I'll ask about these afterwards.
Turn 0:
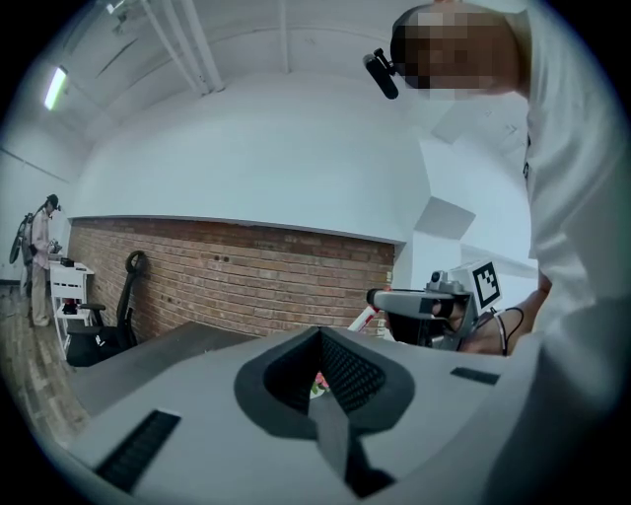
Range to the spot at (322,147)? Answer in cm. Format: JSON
{"value_cm": 80.8}

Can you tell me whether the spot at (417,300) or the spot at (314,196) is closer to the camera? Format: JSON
{"value": "spot at (417,300)"}

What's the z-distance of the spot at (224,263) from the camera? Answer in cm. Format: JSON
{"value_cm": 83.3}

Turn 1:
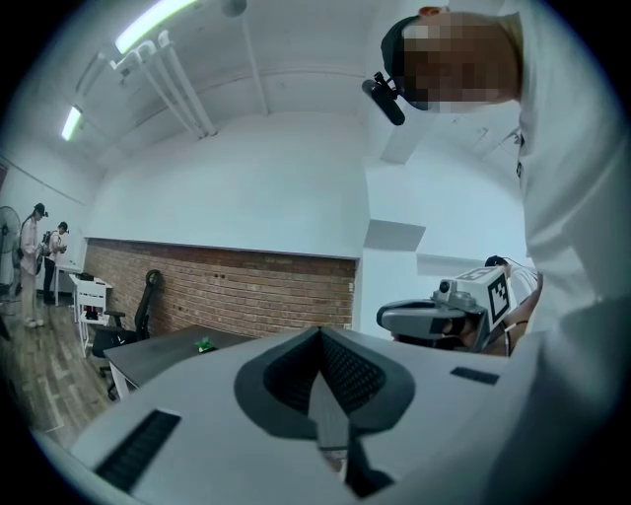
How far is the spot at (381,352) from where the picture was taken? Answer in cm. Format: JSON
{"value_cm": 6.6}

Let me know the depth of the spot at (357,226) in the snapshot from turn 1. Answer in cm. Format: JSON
{"value_cm": 105.3}

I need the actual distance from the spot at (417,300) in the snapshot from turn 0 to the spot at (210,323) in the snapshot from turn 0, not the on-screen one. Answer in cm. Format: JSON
{"value_cm": 109.7}

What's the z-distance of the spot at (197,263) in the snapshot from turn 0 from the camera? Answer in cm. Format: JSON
{"value_cm": 81.9}

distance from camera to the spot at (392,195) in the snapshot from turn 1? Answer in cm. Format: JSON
{"value_cm": 88.5}

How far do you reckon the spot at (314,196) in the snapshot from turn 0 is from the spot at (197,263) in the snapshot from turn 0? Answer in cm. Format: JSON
{"value_cm": 84.6}

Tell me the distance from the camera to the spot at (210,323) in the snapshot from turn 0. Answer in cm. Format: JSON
{"value_cm": 78.7}

